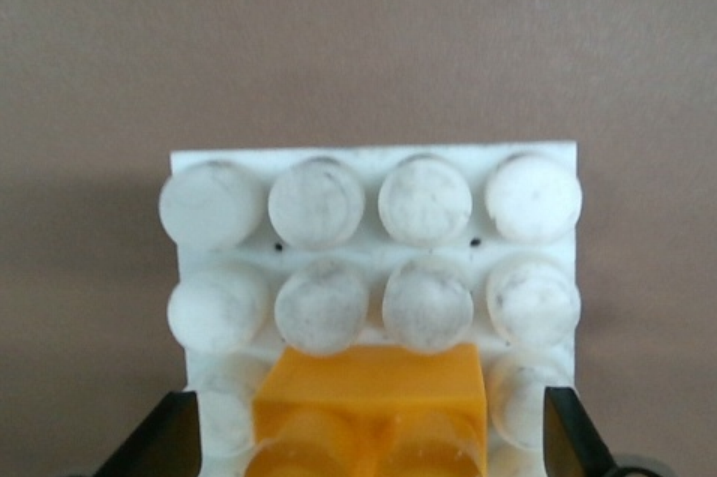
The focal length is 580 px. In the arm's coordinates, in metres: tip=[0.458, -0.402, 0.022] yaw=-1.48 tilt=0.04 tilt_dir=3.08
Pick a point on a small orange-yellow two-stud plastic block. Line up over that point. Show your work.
Small orange-yellow two-stud plastic block: at (378, 428)
Where the gripper would land: (374, 400)
Offset right in the image ≈ 0.002 m
Offset up in the image ≈ 0.003 m
Image right, in the arm's axes = (cos(yaw), sin(yaw)) = (cos(-1.48), sin(-1.48)) = (0.091, -0.996)
Image up, in the arm's axes = (-sin(yaw), cos(yaw)) = (0.996, 0.091)
Move = offset right × image right + offset up × image up = 0.002 × (0.091, -0.996) + 0.003 × (0.996, 0.091) = (0.003, -0.002) m
Target = tip + move = (0.458, -0.402) + (0.003, -0.002) = (0.461, -0.404) m
Length of the move = √(0.003² + (-0.002)²) = 0.004 m
Lined up already (within 0.02 m)? 0.004 < 0.02, so yes
